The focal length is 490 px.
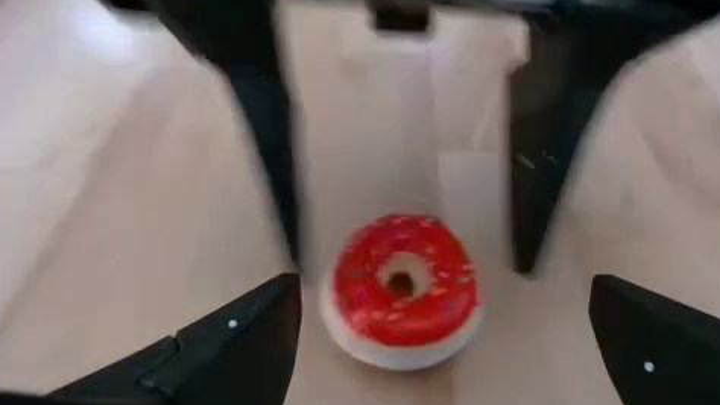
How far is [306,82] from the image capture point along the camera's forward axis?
0.240m

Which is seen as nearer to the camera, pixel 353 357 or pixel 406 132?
pixel 353 357

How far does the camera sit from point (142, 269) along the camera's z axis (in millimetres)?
167

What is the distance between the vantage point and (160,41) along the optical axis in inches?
10.70

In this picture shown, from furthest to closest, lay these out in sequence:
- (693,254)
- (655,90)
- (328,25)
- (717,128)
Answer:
(328,25) → (655,90) → (717,128) → (693,254)

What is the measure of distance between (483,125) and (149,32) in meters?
0.189

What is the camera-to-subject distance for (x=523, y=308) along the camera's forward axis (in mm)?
148

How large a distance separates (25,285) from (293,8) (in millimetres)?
203

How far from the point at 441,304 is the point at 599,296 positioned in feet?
0.123

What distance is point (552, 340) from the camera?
0.461 ft

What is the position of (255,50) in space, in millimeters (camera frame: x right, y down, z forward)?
(-24, -36, 121)

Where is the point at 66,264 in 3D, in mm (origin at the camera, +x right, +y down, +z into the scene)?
(-96, 21, 170)

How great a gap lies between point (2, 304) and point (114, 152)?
0.072 metres

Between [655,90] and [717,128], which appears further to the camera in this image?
[655,90]

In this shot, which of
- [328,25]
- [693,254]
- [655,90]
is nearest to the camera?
[693,254]

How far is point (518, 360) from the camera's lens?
13.7cm

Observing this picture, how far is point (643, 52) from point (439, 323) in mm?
80

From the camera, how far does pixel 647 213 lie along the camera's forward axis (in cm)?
17.3

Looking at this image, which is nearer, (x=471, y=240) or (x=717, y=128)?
(x=471, y=240)

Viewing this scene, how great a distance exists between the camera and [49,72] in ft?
0.835

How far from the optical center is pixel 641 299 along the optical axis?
8.5cm

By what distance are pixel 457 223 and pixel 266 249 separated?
0.067 m

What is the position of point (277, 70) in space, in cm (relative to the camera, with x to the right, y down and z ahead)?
(-2.0, -3.3, 12.5)
